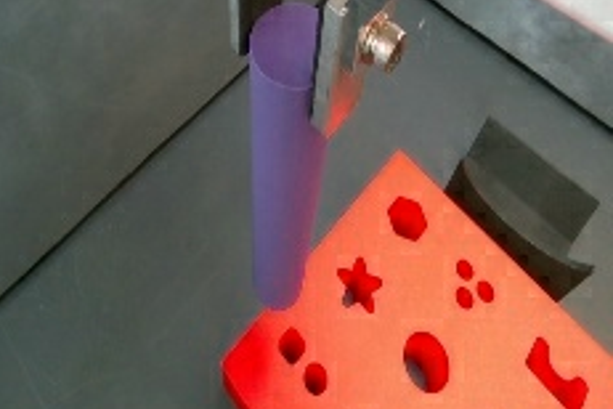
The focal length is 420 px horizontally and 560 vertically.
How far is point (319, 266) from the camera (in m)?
0.347
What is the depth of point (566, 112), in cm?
50.4
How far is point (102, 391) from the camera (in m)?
0.342
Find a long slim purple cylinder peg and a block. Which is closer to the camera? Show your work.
Long slim purple cylinder peg: pixel (279, 155), depth ~ 17.3 cm
Block: pixel (452, 341), depth ~ 32.3 cm
Depths: 17.3 < 32.3
Closer: long slim purple cylinder peg
